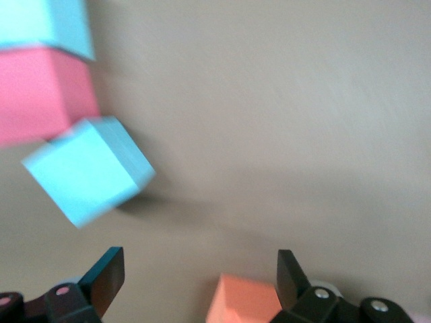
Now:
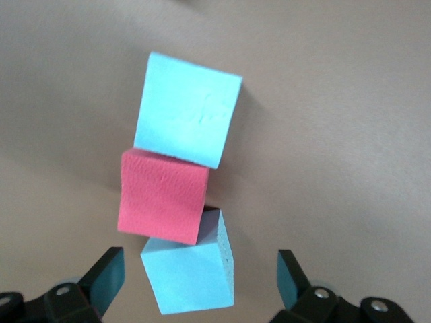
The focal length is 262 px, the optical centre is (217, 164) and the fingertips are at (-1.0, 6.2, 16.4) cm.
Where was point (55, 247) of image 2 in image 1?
out of view
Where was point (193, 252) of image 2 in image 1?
[77, 145]
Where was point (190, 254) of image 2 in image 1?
[74, 148]
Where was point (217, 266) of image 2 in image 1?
[103, 150]
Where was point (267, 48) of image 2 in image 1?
out of view
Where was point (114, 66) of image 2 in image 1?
out of view
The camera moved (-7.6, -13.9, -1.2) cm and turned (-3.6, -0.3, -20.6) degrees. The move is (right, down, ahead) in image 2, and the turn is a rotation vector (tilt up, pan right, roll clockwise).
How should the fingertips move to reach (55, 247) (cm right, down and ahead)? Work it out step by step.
Match in image 1: out of view, so can't triangulate
Depth ≈ 27.0 cm
Right of the camera ≈ -16.9 cm
Down from the camera ≈ 8.7 cm
From the fingertips = (right, down, depth) − fingertips = (-16.9, 8.7, 27.0) − (-1.0, 6.2, 16.4) = (-15.9, 2.5, 10.6) cm
Between the fingers? no
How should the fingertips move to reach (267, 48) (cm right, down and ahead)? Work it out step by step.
Match in image 1: out of view, so can't triangulate
Depth ≈ 20.7 cm
Right of the camera = (x − centre x) × depth ÷ focal length = (267 − 217) × 20.7 ÷ 262 = 4.0 cm
Down from the camera = (y − centre y) × depth ÷ focal length = (48 − 164) × 20.7 ÷ 262 = -9.2 cm
From the fingertips = (right, down, depth) − fingertips = (4.0, -9.2, 20.7) − (-1.0, 6.2, 16.4) = (5.0, -15.4, 4.3) cm
Between the fingers? no
